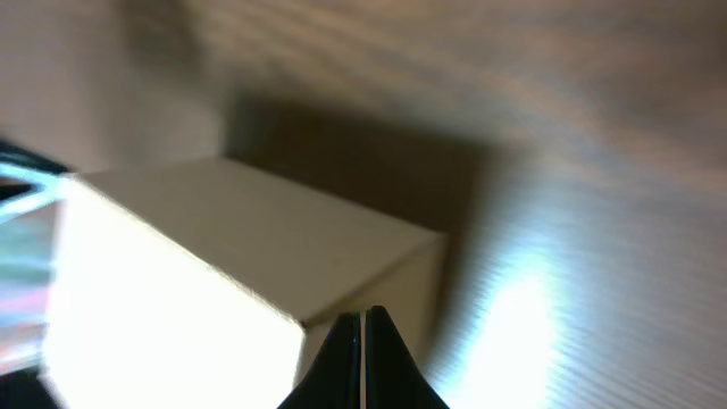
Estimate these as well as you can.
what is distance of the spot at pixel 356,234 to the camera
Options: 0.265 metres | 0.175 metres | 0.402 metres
0.175 metres
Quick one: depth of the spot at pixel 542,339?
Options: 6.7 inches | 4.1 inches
6.7 inches
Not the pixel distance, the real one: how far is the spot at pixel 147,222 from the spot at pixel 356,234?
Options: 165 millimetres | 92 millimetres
92 millimetres
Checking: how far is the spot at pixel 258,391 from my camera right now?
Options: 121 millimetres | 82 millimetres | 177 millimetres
121 millimetres
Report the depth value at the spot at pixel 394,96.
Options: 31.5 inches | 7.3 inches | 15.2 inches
7.3 inches
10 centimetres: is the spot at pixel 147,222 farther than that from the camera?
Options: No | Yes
Yes
